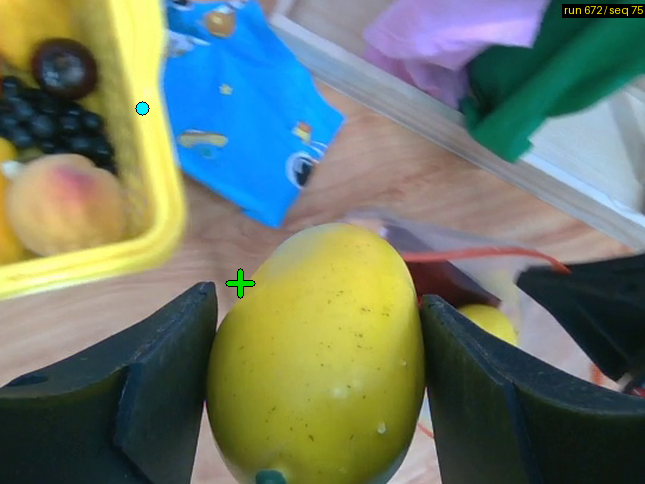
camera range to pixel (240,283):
0.456 meters
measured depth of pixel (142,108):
0.214 meters
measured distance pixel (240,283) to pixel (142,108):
0.262 meters
